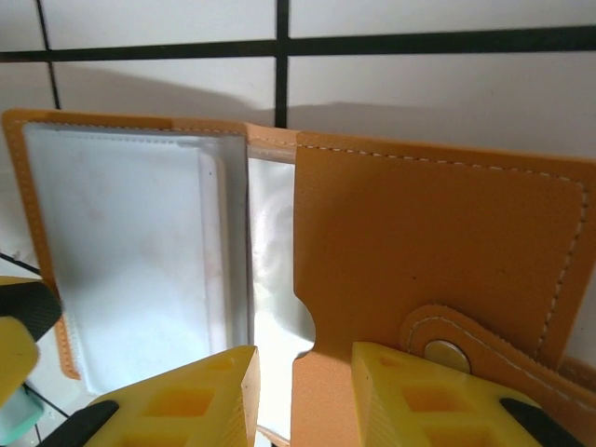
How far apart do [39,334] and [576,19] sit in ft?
0.563

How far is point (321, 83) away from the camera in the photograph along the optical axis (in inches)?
3.33

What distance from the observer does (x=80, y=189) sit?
0.106 meters

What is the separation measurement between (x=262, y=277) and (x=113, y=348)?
64 mm

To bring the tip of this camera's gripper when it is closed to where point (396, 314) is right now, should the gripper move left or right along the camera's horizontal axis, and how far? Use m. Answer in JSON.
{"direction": "right", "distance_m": 0.020}

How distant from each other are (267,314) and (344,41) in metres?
0.073

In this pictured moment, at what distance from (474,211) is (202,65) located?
0.078 m

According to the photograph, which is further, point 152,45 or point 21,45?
point 21,45

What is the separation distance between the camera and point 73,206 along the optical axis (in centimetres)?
11.0

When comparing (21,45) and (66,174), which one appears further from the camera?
(21,45)

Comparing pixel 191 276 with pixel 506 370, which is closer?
pixel 506 370

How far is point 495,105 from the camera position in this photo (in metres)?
0.069

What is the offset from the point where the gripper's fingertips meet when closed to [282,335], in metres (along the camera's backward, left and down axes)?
(-0.012, 0.006, -0.003)

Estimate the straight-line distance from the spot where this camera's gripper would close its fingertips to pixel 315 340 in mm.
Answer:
6

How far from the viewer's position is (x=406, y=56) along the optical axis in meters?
0.074

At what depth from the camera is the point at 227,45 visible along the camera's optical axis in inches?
3.70

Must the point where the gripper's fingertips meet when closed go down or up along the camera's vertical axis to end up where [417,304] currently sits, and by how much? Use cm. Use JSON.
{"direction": "up", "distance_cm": 1.8}

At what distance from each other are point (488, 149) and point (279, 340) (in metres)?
0.074

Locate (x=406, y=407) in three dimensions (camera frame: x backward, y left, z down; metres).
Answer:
(-0.061, -0.018, 0.030)

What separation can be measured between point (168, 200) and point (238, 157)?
0.022 m

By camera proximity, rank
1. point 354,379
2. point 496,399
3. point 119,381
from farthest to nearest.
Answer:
point 119,381
point 354,379
point 496,399

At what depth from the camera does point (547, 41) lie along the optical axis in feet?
0.205

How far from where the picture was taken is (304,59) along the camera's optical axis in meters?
0.085

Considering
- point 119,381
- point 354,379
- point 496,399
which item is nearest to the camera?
point 496,399

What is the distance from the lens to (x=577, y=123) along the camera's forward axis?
6.4 cm

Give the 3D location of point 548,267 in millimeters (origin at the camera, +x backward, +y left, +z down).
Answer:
(-64, -44, 7)

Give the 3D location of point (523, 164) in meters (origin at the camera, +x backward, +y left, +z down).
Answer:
(-0.062, -0.039, -0.011)
